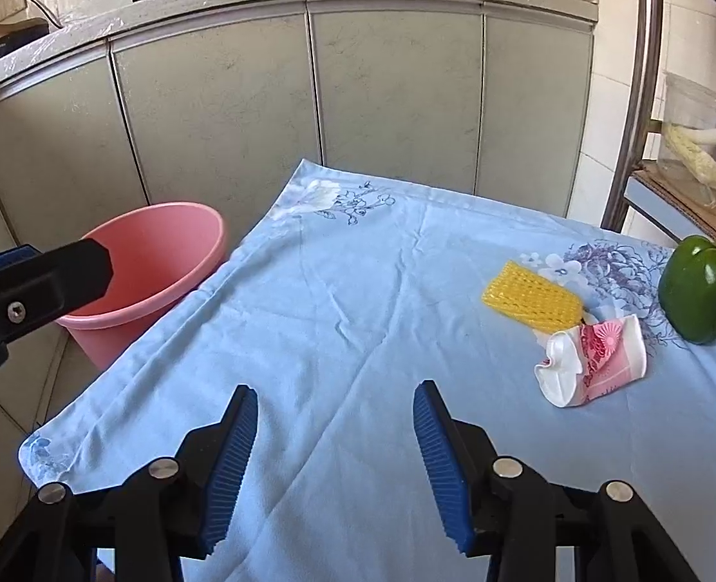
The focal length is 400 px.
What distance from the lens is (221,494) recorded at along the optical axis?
7.7 centimetres

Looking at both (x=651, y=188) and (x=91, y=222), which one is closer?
(x=651, y=188)

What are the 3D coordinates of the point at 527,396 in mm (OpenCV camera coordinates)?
(116, 71, 246)

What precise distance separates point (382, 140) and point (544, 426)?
0.754m

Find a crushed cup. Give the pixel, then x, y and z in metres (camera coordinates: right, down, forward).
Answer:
[590, 361], at (0.155, 0.046, 0.228)

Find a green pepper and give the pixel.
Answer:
(704, 290)

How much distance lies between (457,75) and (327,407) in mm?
816

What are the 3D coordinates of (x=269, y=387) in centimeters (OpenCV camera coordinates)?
(-5.9, 6.5, 25.8)

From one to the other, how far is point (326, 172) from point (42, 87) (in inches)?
25.41

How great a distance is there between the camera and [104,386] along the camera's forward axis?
0.245 metres

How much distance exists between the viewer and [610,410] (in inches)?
8.96

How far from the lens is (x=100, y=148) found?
2.166 ft

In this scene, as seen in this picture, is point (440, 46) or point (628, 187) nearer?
point (628, 187)

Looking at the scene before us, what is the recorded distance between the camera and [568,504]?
0.224 feet

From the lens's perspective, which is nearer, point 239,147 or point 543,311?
point 543,311

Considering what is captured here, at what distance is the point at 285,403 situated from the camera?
0.248 m

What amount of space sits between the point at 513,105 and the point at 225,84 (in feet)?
2.239

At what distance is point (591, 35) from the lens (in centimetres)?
77.3

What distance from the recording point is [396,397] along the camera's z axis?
251 mm
